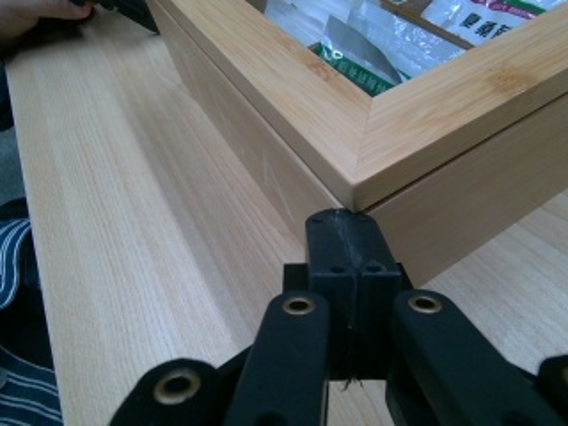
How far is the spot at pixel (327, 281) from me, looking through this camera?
The spot at pixel (327, 281) sits about 7.5 centimetres away.
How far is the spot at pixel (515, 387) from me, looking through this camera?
The spot at pixel (515, 387) sits about 4.9 centimetres away.
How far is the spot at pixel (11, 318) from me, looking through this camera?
The spot at pixel (11, 318) sits about 26.6 centimetres away.
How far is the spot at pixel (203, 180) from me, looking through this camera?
The spot at pixel (203, 180) sits about 22.8 centimetres away.
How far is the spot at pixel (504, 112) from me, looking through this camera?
The spot at pixel (504, 112) sits about 10.2 centimetres away.
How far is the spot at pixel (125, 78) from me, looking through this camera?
The spot at pixel (125, 78) sits about 31.2 centimetres away.
